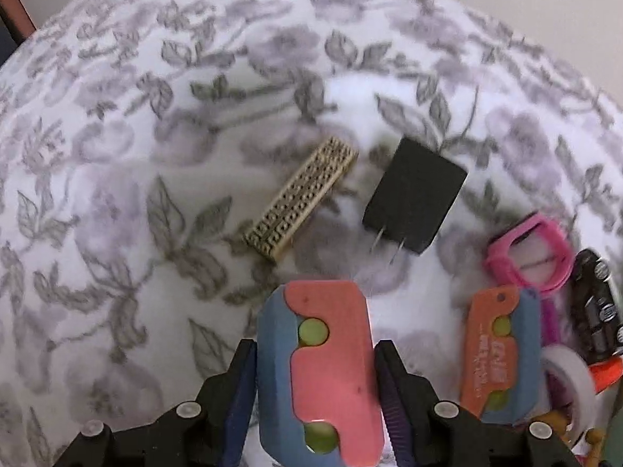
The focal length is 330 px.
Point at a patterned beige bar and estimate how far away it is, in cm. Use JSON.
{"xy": [301, 203], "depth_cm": 16.9}
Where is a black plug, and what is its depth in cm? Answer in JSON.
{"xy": [413, 195], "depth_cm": 15.7}
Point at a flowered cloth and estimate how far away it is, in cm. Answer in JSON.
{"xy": [101, 218], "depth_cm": 18.3}
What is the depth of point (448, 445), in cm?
6.4
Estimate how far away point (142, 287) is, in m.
0.17
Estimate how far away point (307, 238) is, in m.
0.18
